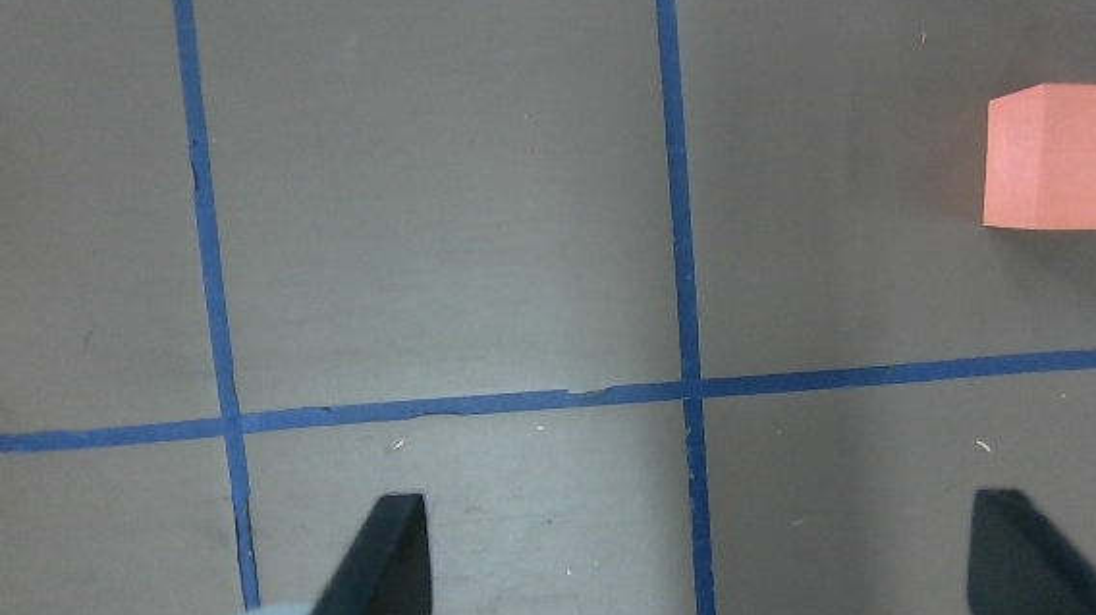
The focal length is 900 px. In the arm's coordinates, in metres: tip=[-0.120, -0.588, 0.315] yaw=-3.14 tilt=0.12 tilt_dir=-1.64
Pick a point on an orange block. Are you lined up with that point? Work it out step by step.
Orange block: at (1077, 153)
Where the gripper would land: (665, 321)
Error right in the picture ≈ 0.181 m
Error up in the picture ≈ 0.078 m
Picture right, in the arm's axes = (cos(yaw), sin(yaw)) = (cos(-3.14), sin(-3.14)) = (-1.000, -0.002)
Picture up, in the arm's axes = (-sin(yaw), cos(yaw)) = (0.002, -1.000)
Move = error right * picture right + error up * picture up = 0.181 * (-1.000, -0.002) + 0.078 * (0.002, -1.000) = (-0.181, -0.078) m
Goal = tip + move = (-0.120, -0.588) + (-0.181, -0.078) = (-0.301, -0.666) m
Length of the move = sqrt((-0.181)^2 + (-0.078)^2) = 0.197 m
Lined up (within 0.02 m)? 0.197 >= 0.02, so no
